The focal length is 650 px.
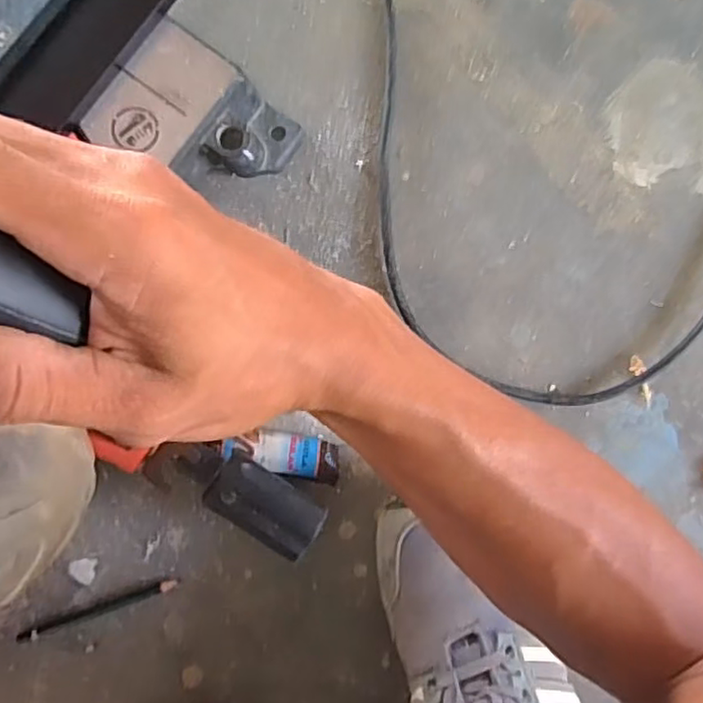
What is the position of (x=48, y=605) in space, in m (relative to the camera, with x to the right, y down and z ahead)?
(-0.203, 0.170, 0.502)

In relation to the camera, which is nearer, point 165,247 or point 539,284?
point 165,247

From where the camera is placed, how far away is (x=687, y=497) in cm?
48.2

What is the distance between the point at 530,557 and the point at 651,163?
344 millimetres

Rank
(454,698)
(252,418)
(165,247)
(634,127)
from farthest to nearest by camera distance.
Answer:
(634,127) > (454,698) > (252,418) > (165,247)

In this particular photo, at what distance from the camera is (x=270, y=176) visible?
0.472 meters

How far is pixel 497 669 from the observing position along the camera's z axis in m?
0.420

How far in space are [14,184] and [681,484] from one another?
483 mm

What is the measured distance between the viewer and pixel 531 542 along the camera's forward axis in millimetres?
261

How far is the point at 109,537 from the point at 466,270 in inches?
12.41

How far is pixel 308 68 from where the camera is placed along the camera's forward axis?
464 mm

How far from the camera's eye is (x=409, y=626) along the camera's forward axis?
1.440 ft

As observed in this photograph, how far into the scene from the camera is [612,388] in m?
0.479

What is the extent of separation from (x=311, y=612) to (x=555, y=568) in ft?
0.906

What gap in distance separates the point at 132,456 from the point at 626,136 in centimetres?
41.3

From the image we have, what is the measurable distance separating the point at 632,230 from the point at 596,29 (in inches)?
6.23

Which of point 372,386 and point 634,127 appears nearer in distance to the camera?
point 372,386

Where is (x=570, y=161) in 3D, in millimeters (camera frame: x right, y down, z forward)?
(168, -146, 467)

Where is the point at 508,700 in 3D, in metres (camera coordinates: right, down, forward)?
(0.099, 0.211, 0.412)

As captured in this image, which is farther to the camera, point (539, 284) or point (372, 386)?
point (539, 284)

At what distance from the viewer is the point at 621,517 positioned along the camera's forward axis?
0.875 ft

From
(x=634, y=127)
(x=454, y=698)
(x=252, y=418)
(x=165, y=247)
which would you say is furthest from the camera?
(x=634, y=127)

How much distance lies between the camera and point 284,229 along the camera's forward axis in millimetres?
476
